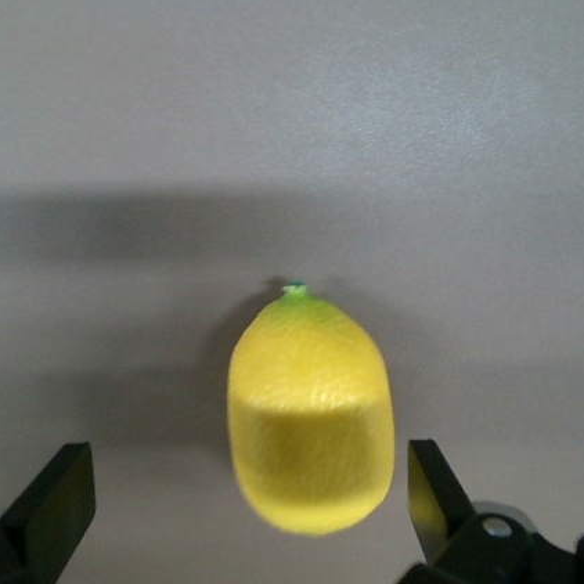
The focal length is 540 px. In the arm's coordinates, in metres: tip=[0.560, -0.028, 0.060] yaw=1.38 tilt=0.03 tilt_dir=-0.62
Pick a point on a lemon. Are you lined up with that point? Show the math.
Lemon: at (309, 397)
Spot straight below the gripper: (253, 430)
Offset right in the picture ≈ 0.018 m
Offset up in the picture ≈ 0.012 m
Picture right, in the arm's axes = (cos(yaw), sin(yaw)) = (cos(1.38), sin(1.38)) = (0.190, 0.982)
Picture up, in the arm's axes = (-sin(yaw), cos(yaw)) = (-0.982, 0.190)
Move = offset right × picture right + offset up × picture up = 0.018 × (0.190, 0.982) + 0.012 × (-0.982, 0.190) = (-0.008, 0.020) m
New position = tip + move = (0.560, -0.028) + (-0.008, 0.020) = (0.552, -0.008) m
Distance to move = √((-0.008)² + 0.020²) = 0.022 m
Lined up (within 0.02 m)? 0.022 ≥ 0.02, so no
